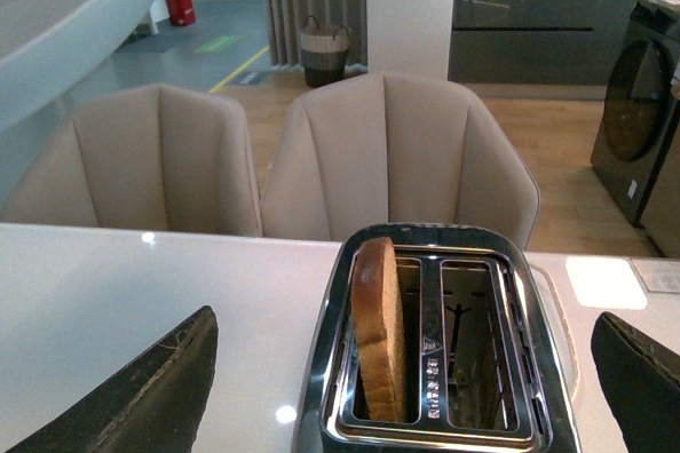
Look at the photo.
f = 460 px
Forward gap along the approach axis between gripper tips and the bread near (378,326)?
114 millimetres

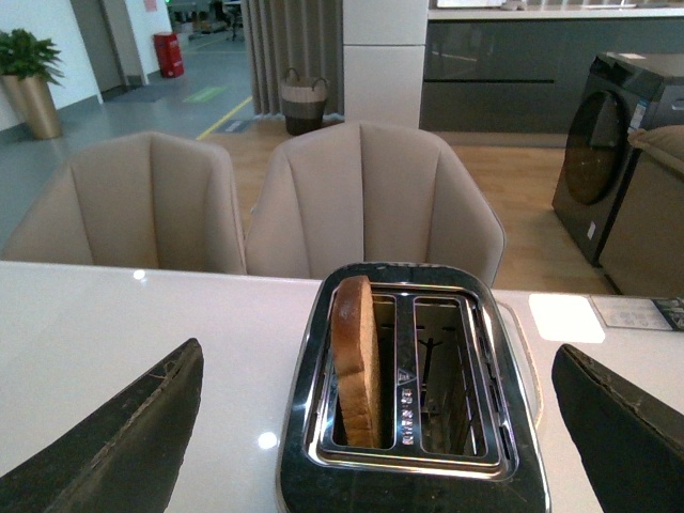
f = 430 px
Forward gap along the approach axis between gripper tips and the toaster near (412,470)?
66 millimetres

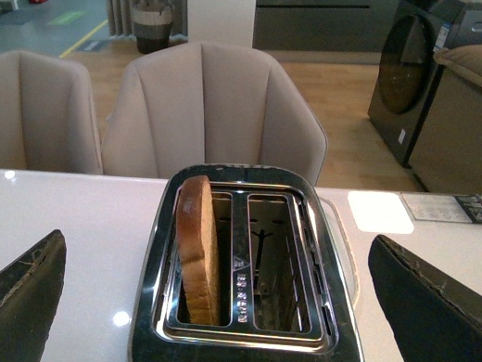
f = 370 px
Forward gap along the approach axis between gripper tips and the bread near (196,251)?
113 millimetres

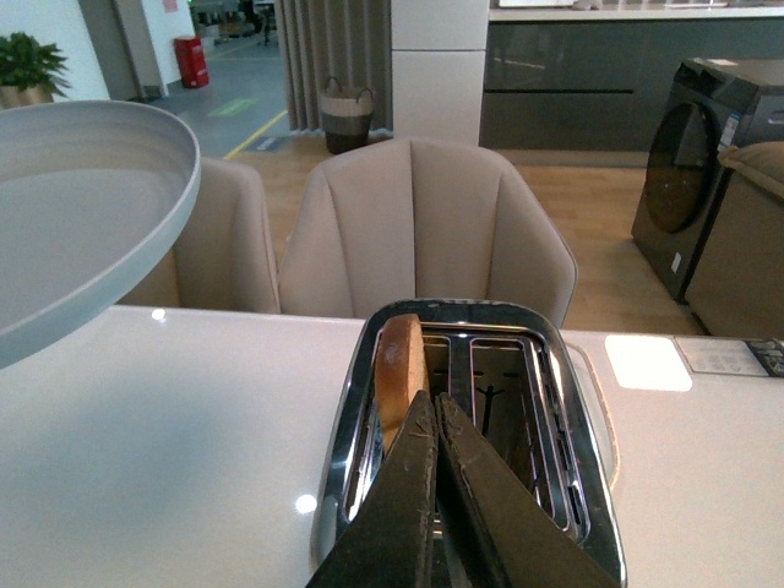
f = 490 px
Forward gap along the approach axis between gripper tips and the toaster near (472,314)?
247 millimetres

